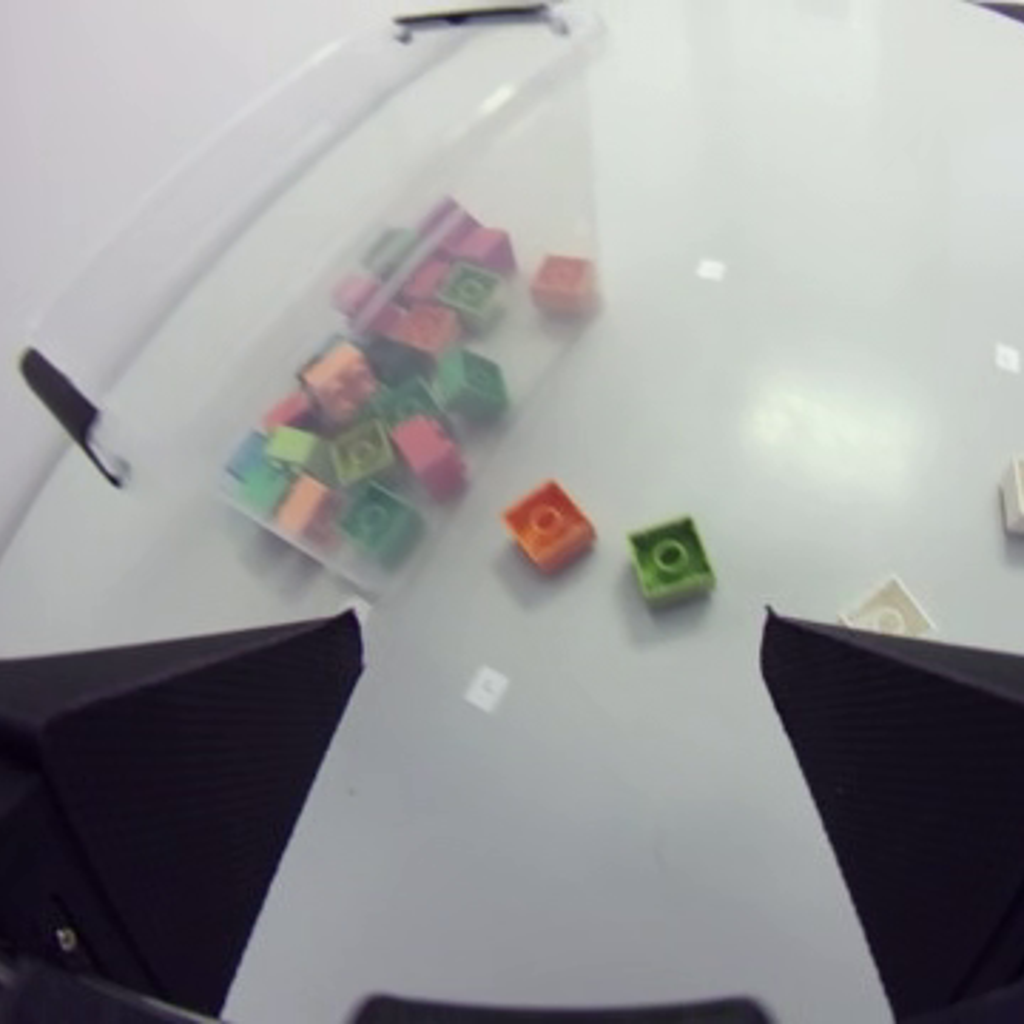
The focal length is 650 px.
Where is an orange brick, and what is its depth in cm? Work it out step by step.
Pixel: (547, 524)
Endpoints: (525, 495), (573, 562)
Apparent span = sqrt((573 - 525)^2 + (562 - 495)^2) = 82 px
Physical span ≈ 3.9 cm
Distance from the camera = focal length * physical span / apparent span = 650 * 3.9 / 82 = 30.9 cm
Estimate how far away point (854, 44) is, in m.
0.55
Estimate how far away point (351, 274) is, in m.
0.19
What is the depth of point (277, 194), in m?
0.33
